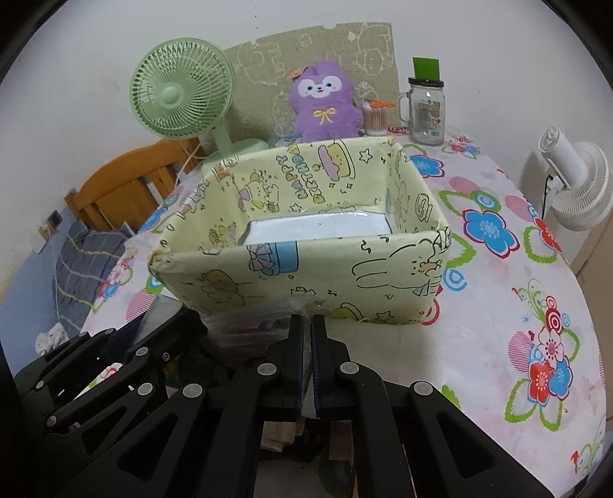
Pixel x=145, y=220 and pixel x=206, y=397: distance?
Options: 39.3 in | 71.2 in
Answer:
39.3 in
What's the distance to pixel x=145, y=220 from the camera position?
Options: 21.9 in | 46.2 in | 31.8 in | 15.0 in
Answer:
31.8 in
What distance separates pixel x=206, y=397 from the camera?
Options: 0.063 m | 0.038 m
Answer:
0.063 m
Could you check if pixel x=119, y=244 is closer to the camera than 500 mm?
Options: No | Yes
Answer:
No
